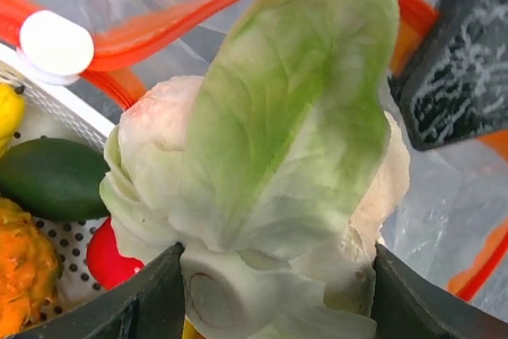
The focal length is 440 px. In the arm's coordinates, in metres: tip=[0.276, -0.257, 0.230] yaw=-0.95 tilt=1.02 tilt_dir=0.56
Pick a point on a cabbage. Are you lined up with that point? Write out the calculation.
Cabbage: pixel (247, 164)
Spot straight below the gripper: (278, 255)
Error right in the picture ≈ -0.010 m
Error up in the picture ≈ 0.023 m
Picture right, in the arm's axes = (cos(yaw), sin(yaw)) = (cos(-0.95), sin(-0.95)) = (0.582, -0.813)
Picture up, in the arm's axes = (-sin(yaw), cos(yaw)) = (0.813, 0.582)
Move = error right × picture right + error up × picture up = -0.010 × (0.582, -0.813) + 0.023 × (0.813, 0.582) = (0.013, 0.022) m
Target = tip + move = (0.276, -0.257) + (0.013, 0.022) = (0.289, -0.235) m
Distance to move = √(0.013² + 0.022²) = 0.026 m
Lined up (within 0.02 m)? 0.026 ≥ 0.02, so no
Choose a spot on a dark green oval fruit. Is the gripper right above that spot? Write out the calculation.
Dark green oval fruit: pixel (52, 176)
Spot straight below the gripper: (278, 255)
Error right in the picture ≈ -0.142 m
Error up in the picture ≈ 0.056 m
Picture right, in the arm's axes = (cos(yaw), sin(yaw)) = (cos(-0.95), sin(-0.95)) = (0.582, -0.813)
Picture up, in the arm's axes = (-sin(yaw), cos(yaw)) = (0.813, 0.582)
Move = error right × picture right + error up × picture up = -0.142 × (0.582, -0.813) + 0.056 × (0.813, 0.582) = (-0.037, 0.148) m
Target = tip + move = (0.276, -0.257) + (-0.037, 0.148) = (0.239, -0.109) m
Distance to move = √((-0.037)² + 0.148²) = 0.153 m
Lined up (within 0.02 m)? 0.153 ≥ 0.02, so no
